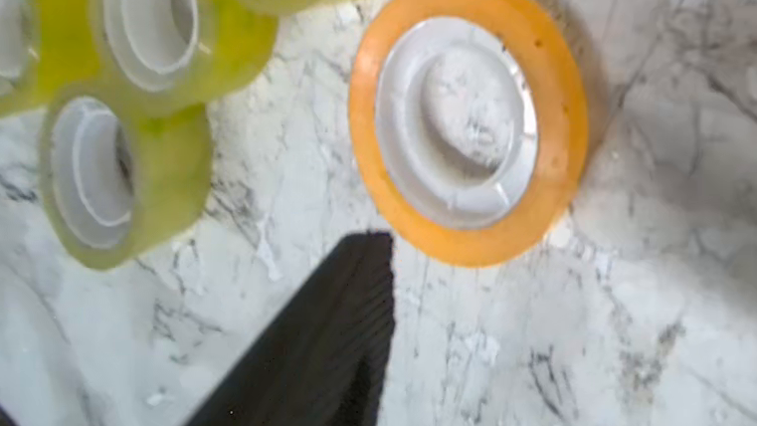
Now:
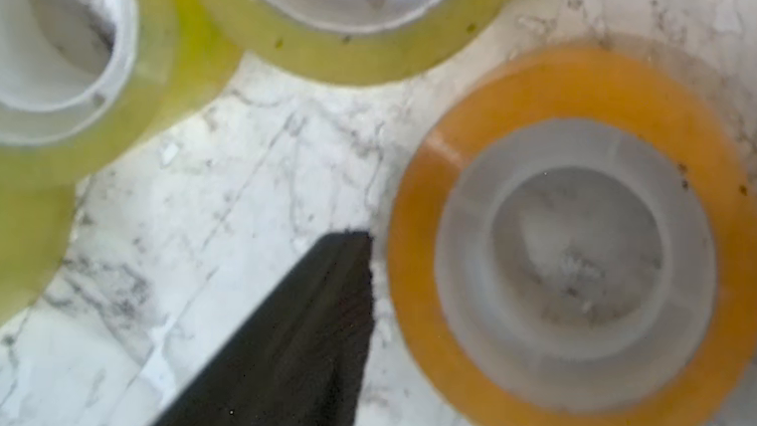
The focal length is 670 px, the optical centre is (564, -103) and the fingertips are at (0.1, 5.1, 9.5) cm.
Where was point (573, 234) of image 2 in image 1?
[470, 111]
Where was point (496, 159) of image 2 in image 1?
[397, 60]
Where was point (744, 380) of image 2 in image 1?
[594, 202]
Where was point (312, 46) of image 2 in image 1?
out of view
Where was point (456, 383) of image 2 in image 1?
[401, 222]
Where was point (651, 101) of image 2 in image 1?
out of view
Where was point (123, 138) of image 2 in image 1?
[211, 82]
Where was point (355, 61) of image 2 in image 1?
out of view
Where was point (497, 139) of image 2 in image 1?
[394, 45]
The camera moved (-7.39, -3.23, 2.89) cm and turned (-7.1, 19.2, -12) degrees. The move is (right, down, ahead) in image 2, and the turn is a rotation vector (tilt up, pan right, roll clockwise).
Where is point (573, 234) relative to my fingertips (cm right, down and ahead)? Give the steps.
Same point in image 1: (470, 111)
Lens distortion: small
With the camera's turn undone = (470, 111) rotated by (7.1, -19.2, 12) degrees = (189, -8)
Parallax in x = 189 - 573 = -384 px
Pixels from centre = 189 - 564 = -375 px
Depth = (focal length * move right - pixels from centre * move ahead) / parallax = (670 * (-7.39) - (-375) * 2.89) / (-384) = (-4951.3 - (-1083.75)) / (-384) = -3867.55 / (-384) = 10.1 cm
Right of the camera: about 0.1 cm
Down from the camera: about 4.7 cm
Offset = (right, down, depth) - fingertips = (0.1, 4.7, 10.1) - (0.1, 5.1, 9.5) = (0.0, -0.4, 0.6) cm
Between the fingers? maybe
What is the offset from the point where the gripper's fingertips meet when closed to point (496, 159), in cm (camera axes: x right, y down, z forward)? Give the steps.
Same point in image 1: (397, 60)
Lens distortion: small
With the camera's turn undone = (397, 60) rotated by (7.1, -19.2, 12) degrees = (106, -76)
Parallax in x = 106 - 496 = -390 px
Pixels from centre = 106 - 564 = -458 px
Depth = (focal length * move right - pixels from centre * move ahead) / parallax = (670 * (-7.39) - (-458) * 2.89) / (-390) = (-4951.3 - (-1323.62)) / (-390) = -3627.68 / (-390) = 9.3 cm
Right of the camera: about -0.9 cm
Down from the camera: about 3.4 cm
Offset = (right, down, depth) - fingertips = (-0.9, 3.4, 9.3) - (0.1, 5.1, 9.5) = (-1.0, -1.7, -0.2) cm
Between the fingers? maybe
